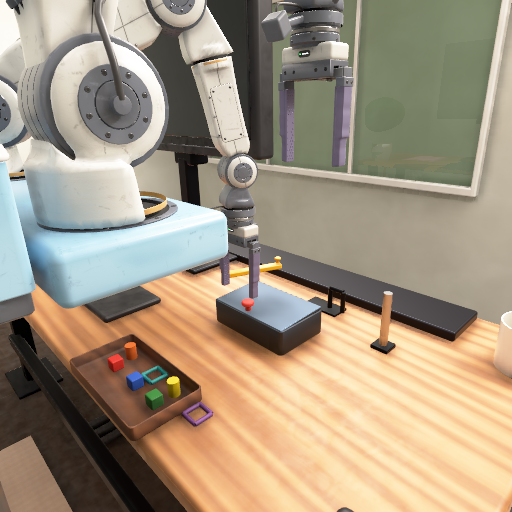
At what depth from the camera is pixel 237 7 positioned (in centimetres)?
92.8

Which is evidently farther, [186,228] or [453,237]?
[453,237]

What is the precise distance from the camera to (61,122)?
306 mm

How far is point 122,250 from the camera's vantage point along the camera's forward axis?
1.064 ft

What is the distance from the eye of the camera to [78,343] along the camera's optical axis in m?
0.898

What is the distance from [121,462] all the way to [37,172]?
4.902 ft

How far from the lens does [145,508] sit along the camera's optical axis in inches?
40.68

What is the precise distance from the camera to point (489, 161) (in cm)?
189.1

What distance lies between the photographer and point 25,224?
366mm

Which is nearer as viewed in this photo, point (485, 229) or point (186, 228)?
point (186, 228)

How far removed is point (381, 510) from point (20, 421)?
1.735 meters

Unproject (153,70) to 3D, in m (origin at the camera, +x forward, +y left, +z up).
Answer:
(0.348, 0.090, 0.162)

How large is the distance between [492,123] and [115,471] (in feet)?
6.774

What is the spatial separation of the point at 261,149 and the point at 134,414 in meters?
0.676

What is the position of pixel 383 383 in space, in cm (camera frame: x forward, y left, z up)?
(74.4, -23.9, -23.9)

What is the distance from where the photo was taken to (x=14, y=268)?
285 mm

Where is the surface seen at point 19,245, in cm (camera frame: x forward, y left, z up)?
(28.4, 16.9, 0.8)

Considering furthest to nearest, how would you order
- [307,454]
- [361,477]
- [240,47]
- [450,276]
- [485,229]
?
[450,276] > [485,229] > [240,47] > [307,454] > [361,477]

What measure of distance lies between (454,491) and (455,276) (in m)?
1.824

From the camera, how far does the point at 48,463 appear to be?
4.958 ft

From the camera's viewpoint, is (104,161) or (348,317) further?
(348,317)

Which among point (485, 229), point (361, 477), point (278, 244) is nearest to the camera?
point (361, 477)

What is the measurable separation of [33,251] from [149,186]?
330.4cm
